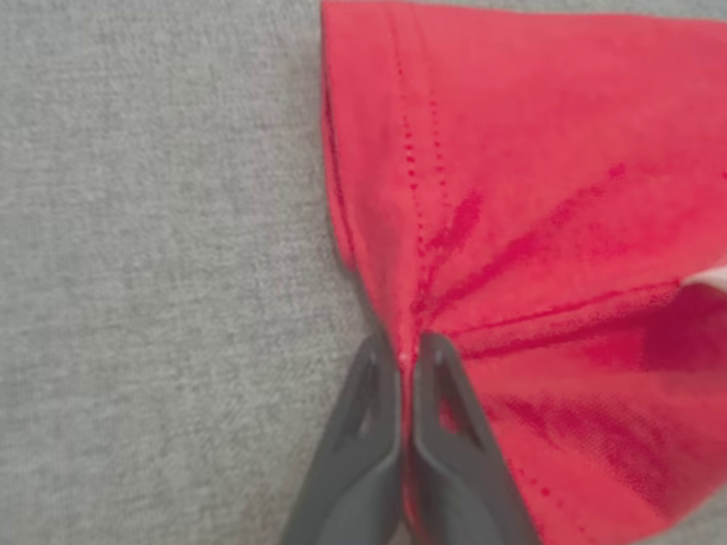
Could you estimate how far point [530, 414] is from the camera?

Depth: 98 mm.

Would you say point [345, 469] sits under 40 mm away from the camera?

No

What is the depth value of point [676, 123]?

That's 117 mm.

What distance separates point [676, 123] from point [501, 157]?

35 mm

